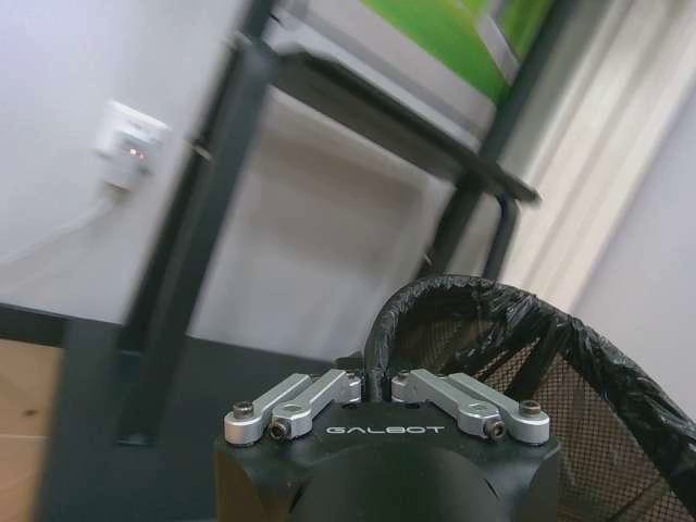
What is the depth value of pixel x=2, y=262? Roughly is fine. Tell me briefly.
670 mm, roughly.
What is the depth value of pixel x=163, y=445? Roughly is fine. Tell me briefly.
522 mm, roughly.
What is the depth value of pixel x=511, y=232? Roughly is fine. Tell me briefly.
781 mm, roughly.
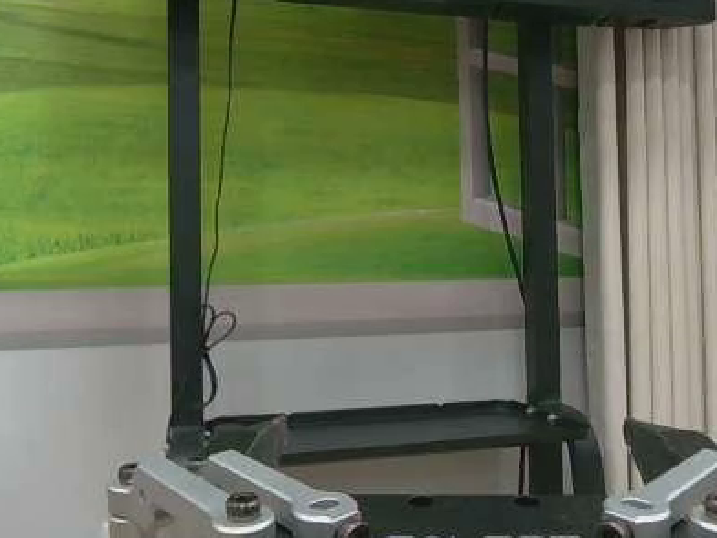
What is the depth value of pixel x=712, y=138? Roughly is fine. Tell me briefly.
1074 mm, roughly.
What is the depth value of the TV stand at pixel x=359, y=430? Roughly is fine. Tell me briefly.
912 mm, roughly.
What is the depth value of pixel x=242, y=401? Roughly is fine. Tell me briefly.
1100 mm, roughly.
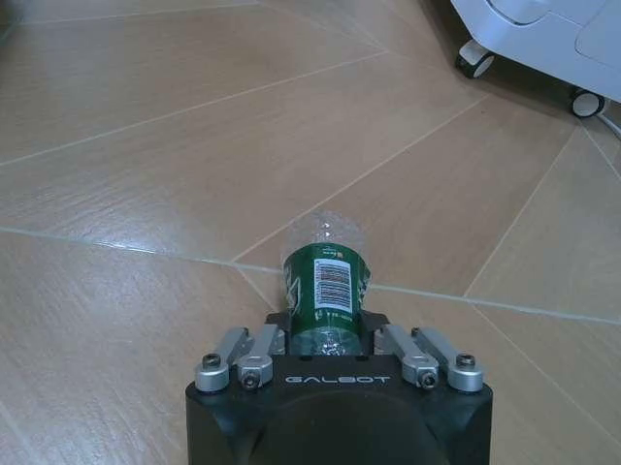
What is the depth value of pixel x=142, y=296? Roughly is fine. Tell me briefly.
238 mm, roughly.
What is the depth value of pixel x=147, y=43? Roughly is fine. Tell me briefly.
381 mm, roughly.
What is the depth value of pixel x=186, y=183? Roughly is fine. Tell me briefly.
300 mm, roughly.
